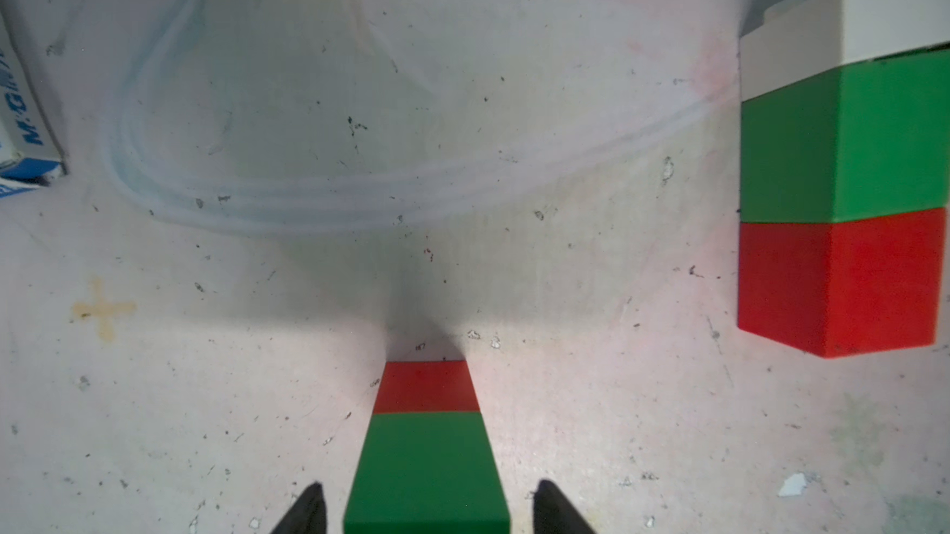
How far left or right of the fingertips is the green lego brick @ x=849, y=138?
11.5 cm to the right
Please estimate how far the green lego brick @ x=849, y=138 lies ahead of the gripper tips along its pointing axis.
4.3 cm
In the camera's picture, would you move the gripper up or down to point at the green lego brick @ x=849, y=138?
up
